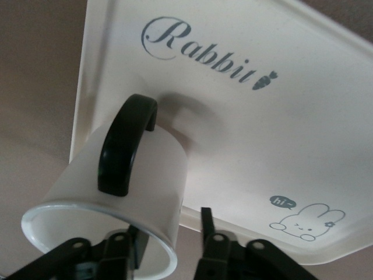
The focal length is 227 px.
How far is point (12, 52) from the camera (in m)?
0.157
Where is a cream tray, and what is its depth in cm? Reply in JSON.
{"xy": [280, 134], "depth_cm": 17.0}
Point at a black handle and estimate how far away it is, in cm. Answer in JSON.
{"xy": [125, 193], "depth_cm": 11.7}
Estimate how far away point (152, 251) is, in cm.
15.7
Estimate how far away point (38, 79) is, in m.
0.168
